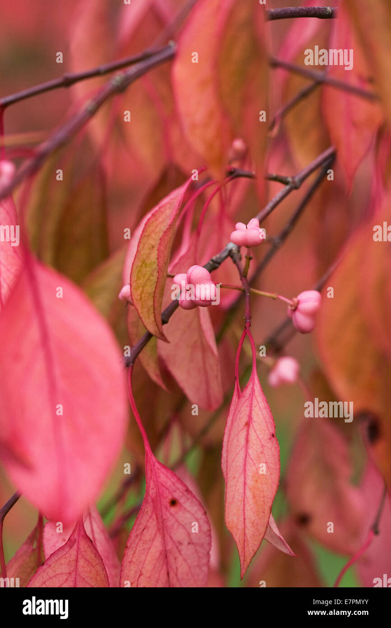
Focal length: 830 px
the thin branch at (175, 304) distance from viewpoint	24.1cm
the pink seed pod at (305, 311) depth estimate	24.1cm
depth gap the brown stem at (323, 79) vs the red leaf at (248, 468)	8.1cm
